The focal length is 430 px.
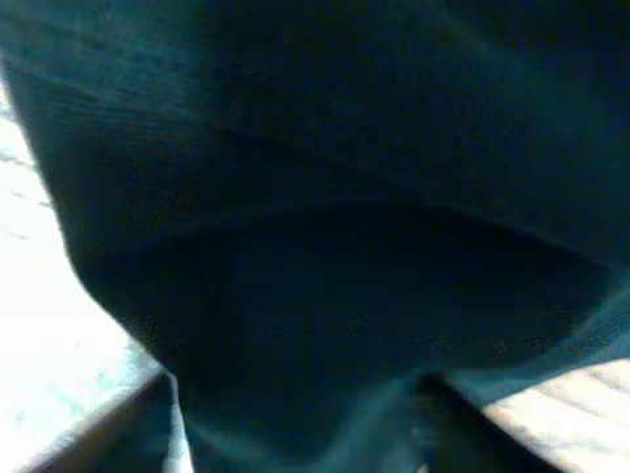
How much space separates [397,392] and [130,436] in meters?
0.07

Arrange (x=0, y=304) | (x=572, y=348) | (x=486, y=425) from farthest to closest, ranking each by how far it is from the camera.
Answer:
(x=572, y=348), (x=0, y=304), (x=486, y=425)

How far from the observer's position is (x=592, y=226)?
0.327 feet

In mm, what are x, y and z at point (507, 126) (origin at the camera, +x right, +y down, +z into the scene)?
(38, -22, 87)

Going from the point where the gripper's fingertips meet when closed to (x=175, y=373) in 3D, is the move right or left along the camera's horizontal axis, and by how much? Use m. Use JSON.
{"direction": "left", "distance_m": 0.024}

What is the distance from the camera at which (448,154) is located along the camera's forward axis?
8.7 cm

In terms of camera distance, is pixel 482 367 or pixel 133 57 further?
pixel 482 367

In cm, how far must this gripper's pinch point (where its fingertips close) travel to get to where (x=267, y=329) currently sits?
1.3

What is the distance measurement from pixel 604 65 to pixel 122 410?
111 millimetres

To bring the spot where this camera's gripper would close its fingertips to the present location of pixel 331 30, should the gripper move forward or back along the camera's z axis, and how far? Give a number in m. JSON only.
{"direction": "back", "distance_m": 0.020}

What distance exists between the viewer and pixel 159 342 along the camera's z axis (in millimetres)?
92

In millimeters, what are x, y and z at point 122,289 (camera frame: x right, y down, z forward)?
(-41, 11, 89)

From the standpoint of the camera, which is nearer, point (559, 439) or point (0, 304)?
point (0, 304)

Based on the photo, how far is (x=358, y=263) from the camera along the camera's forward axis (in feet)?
0.31

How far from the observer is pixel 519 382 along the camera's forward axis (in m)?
0.12

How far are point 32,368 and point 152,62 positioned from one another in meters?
0.08

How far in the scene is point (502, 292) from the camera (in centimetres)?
10.1

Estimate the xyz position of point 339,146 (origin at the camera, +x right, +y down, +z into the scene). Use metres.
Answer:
(0.005, -0.017, 0.083)

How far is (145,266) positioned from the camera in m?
0.09

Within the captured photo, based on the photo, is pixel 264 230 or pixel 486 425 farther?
pixel 264 230

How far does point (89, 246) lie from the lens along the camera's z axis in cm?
8.6

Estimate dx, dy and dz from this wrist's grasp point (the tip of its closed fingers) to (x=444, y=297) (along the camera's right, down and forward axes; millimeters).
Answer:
(37, -20, 5)

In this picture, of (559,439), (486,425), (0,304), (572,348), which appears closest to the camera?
(486,425)

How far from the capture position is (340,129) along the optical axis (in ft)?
0.27

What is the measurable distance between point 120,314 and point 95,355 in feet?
0.06

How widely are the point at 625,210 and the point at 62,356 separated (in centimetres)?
13.5
